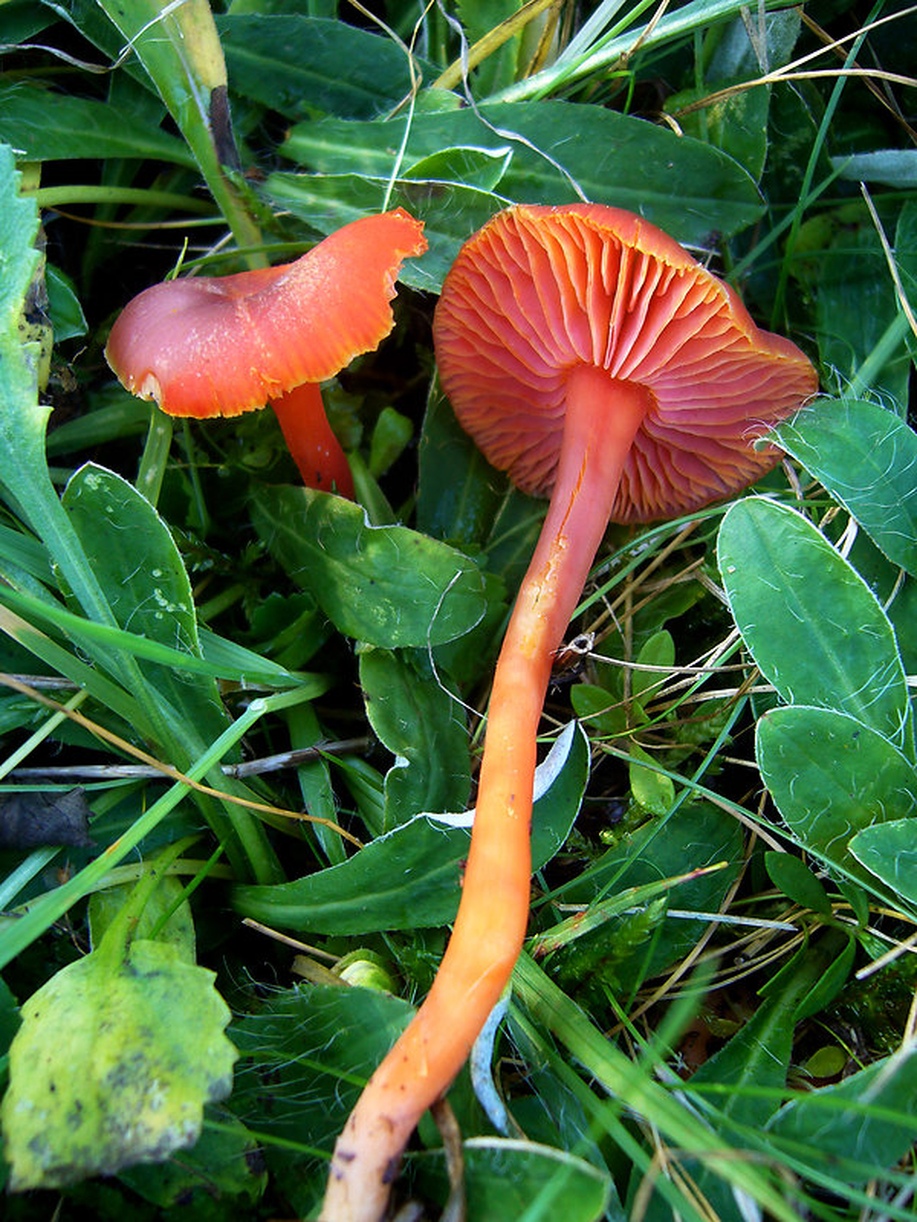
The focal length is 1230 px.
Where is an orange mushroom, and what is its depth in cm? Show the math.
Location: (271, 336)
Opposite edges: (127, 388), (424, 248)
Span in pixels = √((424 - 127)² + (388 - 248)²) = 328 px
Real span ≈ 2.8 cm
Distance = focal length · real span / span in pixels = 1230 · 2.8 / 328 = 10.5 cm
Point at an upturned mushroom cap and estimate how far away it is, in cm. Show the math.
Location: (615, 330)
Opposite edges: (447, 278), (777, 452)
Span in pixels = √((777 - 447)² + (452 - 278)²) = 373 px
Real span ≈ 3.5 cm
Distance = focal length · real span / span in pixels = 1230 · 3.5 / 373 = 11.5 cm
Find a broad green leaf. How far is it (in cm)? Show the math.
Location: (557, 161)
Opposite edges: (295, 129), (754, 188)
Span in pixels = √((754 - 295)² + (188 - 129)²) = 463 px
Real span ≈ 4.6 cm
Distance = focal length · real span / span in pixels = 1230 · 4.6 / 463 = 12.2 cm
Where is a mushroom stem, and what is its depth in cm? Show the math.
Location: (312, 440)
Opposite edges: (291, 391), (341, 495)
Span in pixels = √((341 - 291)² + (495 - 391)²) = 115 px
Real span ≈ 1.1 cm
Distance = focal length · real span / span in pixels = 1230 · 1.1 / 115 = 11.8 cm
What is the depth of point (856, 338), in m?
0.131
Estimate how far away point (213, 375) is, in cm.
10.3
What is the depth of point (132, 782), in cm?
11.3
